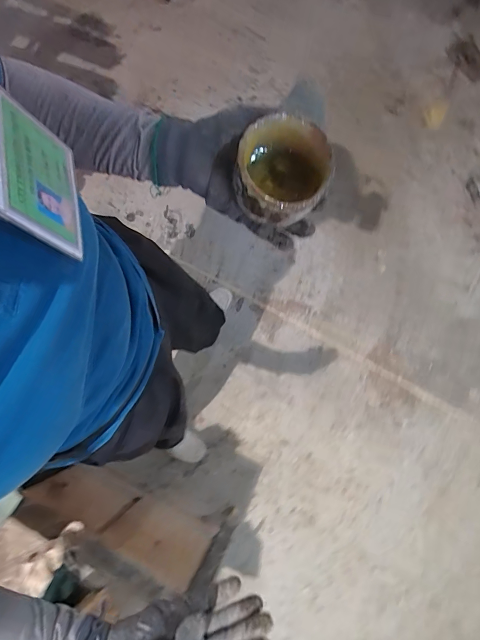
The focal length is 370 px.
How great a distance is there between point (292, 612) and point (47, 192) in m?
1.36

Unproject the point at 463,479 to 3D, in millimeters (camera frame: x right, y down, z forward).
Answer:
(735, 525, 1222)

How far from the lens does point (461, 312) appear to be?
4.519ft

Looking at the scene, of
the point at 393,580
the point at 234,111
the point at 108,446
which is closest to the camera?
the point at 234,111

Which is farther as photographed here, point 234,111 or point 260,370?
point 260,370

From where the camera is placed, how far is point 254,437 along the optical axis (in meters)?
1.26

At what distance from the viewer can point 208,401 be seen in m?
1.29

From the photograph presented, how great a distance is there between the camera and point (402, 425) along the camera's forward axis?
122.8 centimetres

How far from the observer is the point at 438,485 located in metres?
1.22

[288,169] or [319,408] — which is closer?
[288,169]

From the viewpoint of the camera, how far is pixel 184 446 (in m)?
1.20

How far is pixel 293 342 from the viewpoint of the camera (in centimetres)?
131.0

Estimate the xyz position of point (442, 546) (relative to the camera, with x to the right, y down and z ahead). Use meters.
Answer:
(0.642, 0.719, 1.180)

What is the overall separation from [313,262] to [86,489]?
107.5 cm

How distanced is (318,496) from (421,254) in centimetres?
95.6

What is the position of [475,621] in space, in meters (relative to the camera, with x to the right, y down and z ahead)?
(0.712, 0.912, 1.120)

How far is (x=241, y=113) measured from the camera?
1.048ft

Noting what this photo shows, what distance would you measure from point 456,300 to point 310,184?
129.3 cm

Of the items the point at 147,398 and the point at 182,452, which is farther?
the point at 182,452

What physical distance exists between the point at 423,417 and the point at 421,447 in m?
0.10

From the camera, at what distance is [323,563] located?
115.3cm

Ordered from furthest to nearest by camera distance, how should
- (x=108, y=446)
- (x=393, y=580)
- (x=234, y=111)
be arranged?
(x=393, y=580) > (x=108, y=446) > (x=234, y=111)

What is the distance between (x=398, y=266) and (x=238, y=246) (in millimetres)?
612
